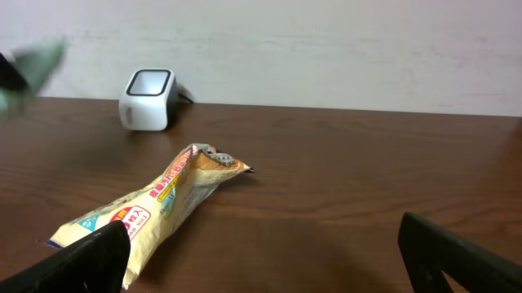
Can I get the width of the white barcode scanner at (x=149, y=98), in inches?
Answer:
I'd say 4.0 in.
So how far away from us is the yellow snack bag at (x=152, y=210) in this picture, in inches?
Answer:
Around 9.2 in.
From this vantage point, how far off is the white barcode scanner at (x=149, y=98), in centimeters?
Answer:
Estimated at 47.4 cm.
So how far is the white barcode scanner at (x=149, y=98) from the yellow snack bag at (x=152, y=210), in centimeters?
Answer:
Around 29.7 cm.
